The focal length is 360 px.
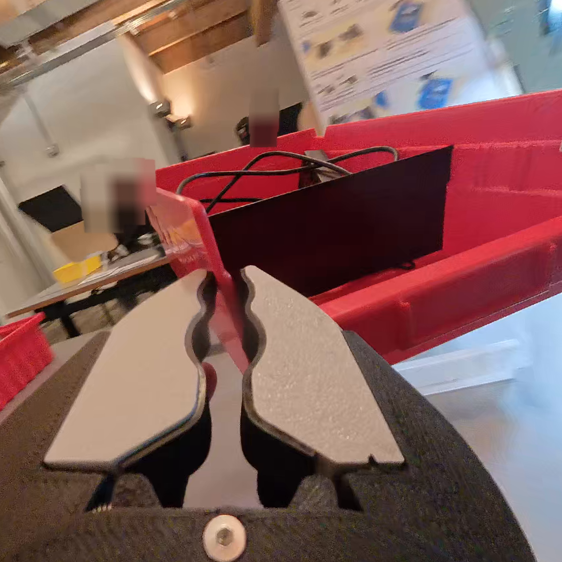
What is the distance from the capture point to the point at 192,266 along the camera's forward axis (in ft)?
0.543

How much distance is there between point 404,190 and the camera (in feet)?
0.791

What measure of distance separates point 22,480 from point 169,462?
0.025 m

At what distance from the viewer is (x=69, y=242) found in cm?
197.3

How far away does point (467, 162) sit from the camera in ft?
0.845

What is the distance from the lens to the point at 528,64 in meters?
4.627

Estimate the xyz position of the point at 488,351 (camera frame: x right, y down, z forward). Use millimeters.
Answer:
(234, 85, 459)

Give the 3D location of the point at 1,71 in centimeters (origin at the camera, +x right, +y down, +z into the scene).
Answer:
(-283.6, -210.6, 328.0)

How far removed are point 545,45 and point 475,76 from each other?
513.9cm

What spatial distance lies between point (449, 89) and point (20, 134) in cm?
534.5

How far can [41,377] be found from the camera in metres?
0.629

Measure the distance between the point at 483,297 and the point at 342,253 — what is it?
8.8 cm

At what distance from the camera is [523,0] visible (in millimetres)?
4437

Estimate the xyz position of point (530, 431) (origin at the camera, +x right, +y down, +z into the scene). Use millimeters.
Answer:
(209, 133, 342)

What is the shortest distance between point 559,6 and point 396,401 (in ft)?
2.477

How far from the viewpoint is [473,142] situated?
255 millimetres

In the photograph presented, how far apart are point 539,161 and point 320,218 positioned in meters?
0.121

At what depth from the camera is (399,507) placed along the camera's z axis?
0.195 feet
